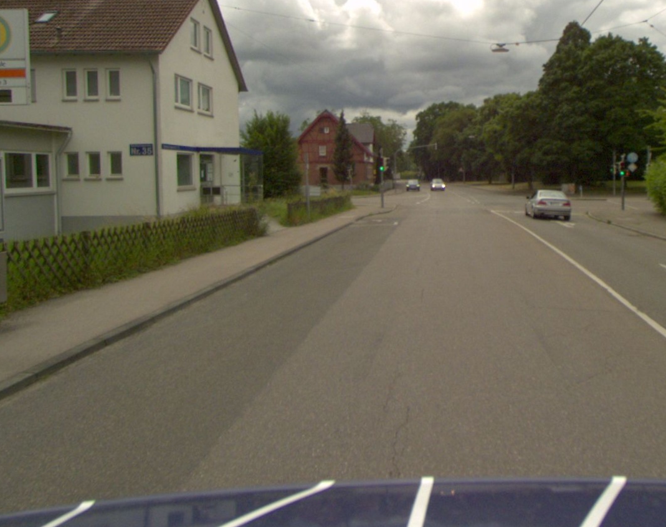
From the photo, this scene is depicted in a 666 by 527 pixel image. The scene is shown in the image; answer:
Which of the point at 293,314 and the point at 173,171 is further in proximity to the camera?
the point at 173,171

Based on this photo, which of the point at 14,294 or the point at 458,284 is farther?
the point at 458,284

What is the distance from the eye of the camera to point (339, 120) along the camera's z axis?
70.9 meters

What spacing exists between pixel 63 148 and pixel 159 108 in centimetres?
395

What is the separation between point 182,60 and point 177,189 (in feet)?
17.8

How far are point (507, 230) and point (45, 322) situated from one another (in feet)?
46.4

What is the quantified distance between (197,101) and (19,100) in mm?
20147

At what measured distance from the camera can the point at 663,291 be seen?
28.2 feet

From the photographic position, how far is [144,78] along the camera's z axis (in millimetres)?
22405

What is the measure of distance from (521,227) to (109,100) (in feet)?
53.6

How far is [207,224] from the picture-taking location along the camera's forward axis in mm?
14233

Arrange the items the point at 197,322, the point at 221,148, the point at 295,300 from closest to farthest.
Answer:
the point at 197,322 < the point at 295,300 < the point at 221,148

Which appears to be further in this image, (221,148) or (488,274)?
(221,148)

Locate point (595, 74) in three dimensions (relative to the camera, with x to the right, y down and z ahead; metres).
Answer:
(27.83, -19.75, 54.34)

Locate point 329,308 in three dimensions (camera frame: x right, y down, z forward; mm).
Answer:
(30, 597, 8176)

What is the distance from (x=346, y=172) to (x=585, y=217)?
1768 inches

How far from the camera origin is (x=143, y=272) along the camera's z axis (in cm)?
1119

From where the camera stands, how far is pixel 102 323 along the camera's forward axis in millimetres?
7822

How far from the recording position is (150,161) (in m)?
22.9

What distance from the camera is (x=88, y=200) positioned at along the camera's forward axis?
2361 cm

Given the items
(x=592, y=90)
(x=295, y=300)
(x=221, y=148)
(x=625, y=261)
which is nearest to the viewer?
(x=295, y=300)

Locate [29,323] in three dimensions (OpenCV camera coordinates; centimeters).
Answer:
(-366, 69, 796)

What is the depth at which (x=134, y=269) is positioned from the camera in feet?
35.8
